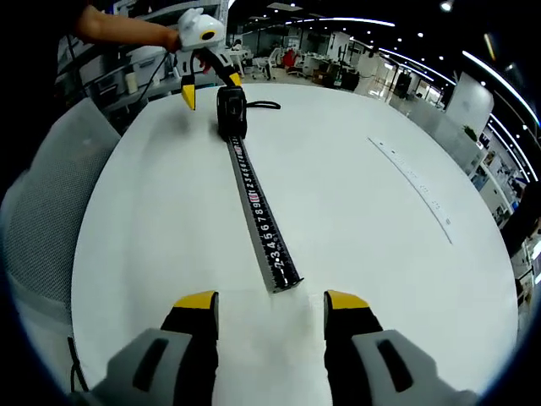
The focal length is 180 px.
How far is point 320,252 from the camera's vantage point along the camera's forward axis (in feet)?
0.582

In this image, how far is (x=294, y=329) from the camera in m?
0.129

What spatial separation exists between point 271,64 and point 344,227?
467.1cm

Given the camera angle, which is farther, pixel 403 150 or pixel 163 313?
pixel 403 150

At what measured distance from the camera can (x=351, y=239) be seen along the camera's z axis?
0.622 feet

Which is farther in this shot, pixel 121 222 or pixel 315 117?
pixel 315 117

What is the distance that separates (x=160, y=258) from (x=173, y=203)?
0.236 ft

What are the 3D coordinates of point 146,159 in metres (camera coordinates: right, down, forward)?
(-0.217, -0.085, 0.241)

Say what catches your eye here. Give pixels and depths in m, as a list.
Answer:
- case (232, 111): 0.244 m
- blade (259, 218): 0.177 m
- black strap (269, 105): 0.401 m

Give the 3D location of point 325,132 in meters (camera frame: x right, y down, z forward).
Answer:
(0.109, -0.160, 0.339)

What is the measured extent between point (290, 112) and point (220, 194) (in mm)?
291

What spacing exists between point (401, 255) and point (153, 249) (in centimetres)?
29.4

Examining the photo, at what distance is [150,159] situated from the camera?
24.2cm

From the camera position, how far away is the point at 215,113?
0.353 m

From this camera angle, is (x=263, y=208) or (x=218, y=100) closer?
(x=263, y=208)

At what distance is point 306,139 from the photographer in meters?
0.307

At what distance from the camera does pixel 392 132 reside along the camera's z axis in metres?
0.434

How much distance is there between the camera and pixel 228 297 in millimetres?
141
